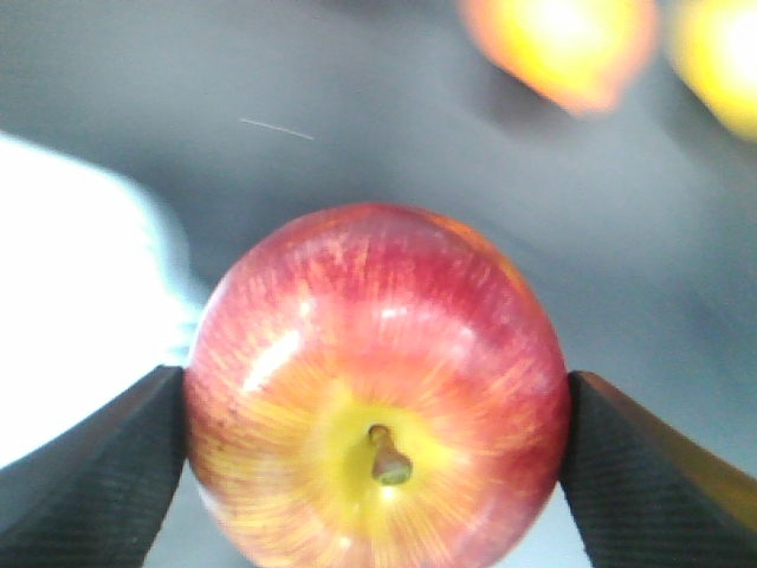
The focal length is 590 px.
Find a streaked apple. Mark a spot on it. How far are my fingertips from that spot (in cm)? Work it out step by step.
Where the fingertips would meet: at (381, 411), depth ~ 12.0 cm
Streaked apple: at (376, 387), depth ~ 10.2 cm
Ahead = object depth - fingertip depth = 10.2 - 12.0 = -1.8 cm
Right of the fingertips ~ -0.1 cm
Down from the fingertips ~ -0.9 cm
Straight-line distance = sqrt(ahead**2 + right**2 + down**2) = sqrt((-1.8)**2 + (-0.1)**2 + (-0.9)**2) = 2.0 cm
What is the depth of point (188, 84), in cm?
46.4
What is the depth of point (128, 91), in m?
0.464
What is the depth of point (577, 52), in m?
0.374
